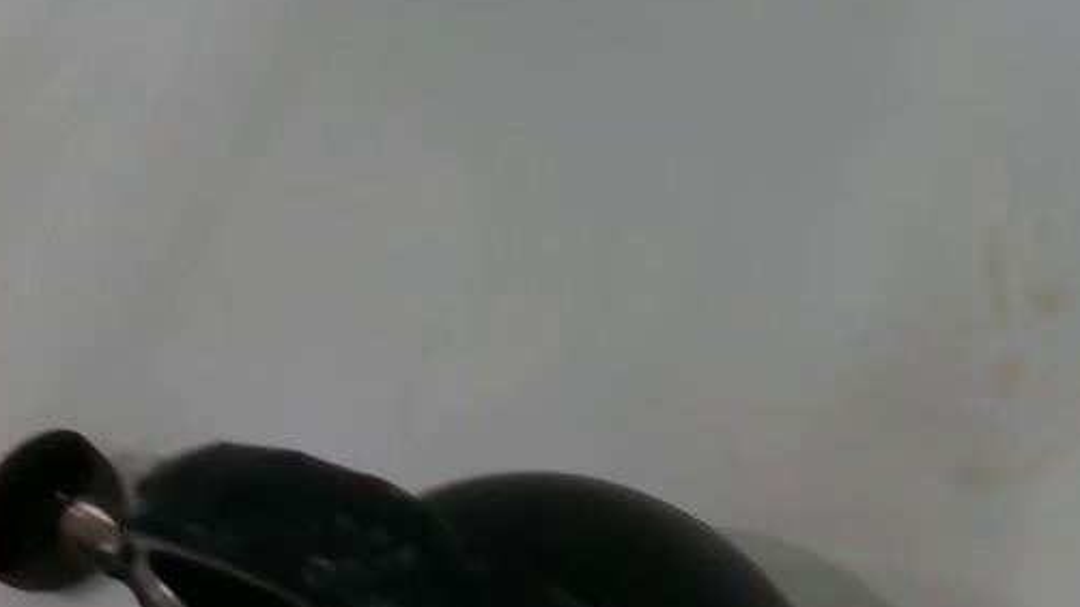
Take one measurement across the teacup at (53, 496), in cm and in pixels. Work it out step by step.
Physical size ≈ 5.1 cm
Edge pixels: (9, 586), (83, 438)
Size in pixels = sqrt((83 - 9)^2 + (586 - 438)^2) = 165 px
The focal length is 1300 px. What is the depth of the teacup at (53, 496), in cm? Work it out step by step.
Distance from the camera = focal length * physical size / size in pixels = 1300 * 5.1 / 165 = 40.2 cm
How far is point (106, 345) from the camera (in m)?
0.511
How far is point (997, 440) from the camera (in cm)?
32.6
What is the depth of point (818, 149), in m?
0.406
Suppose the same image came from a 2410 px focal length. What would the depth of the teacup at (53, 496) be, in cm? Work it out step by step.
Distance from the camera = focal length * physical size / size in pixels = 2410 * 5.1 / 165 = 74.5 cm
